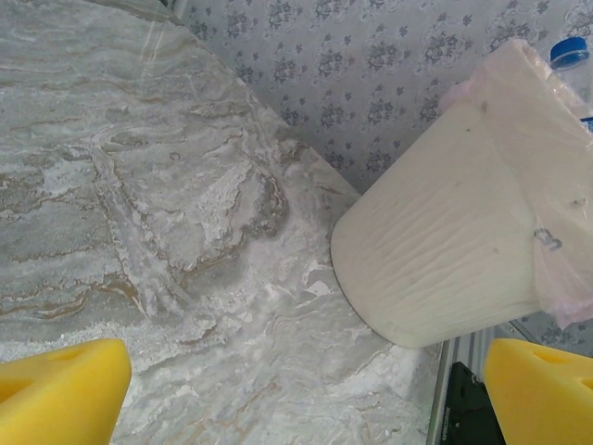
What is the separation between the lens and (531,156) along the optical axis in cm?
28.2

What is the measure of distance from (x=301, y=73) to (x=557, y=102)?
1.465ft

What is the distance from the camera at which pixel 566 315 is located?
0.337 metres

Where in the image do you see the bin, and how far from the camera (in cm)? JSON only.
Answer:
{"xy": [445, 240], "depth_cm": 35.5}

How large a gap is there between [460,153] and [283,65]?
1.352 ft

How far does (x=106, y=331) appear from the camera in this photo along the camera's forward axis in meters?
0.288

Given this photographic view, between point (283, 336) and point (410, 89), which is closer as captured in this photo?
point (283, 336)

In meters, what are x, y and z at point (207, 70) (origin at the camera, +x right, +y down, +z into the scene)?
(-0.146, -0.236, 0.562)

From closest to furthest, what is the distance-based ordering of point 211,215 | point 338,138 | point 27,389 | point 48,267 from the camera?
1. point 27,389
2. point 48,267
3. point 211,215
4. point 338,138

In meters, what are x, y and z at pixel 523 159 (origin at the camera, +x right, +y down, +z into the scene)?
(0.178, -0.050, 0.287)

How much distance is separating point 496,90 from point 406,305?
23.4cm

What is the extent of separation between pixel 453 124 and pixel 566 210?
0.411ft

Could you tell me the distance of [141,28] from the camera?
529 millimetres

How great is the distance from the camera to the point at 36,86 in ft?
1.228

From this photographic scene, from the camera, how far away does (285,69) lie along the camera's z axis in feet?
2.102

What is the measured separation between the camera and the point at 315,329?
0.407 meters

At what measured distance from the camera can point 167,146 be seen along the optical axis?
0.431m

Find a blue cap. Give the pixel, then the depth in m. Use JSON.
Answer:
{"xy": [567, 51], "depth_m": 0.365}

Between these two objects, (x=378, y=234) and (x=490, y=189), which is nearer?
(x=490, y=189)
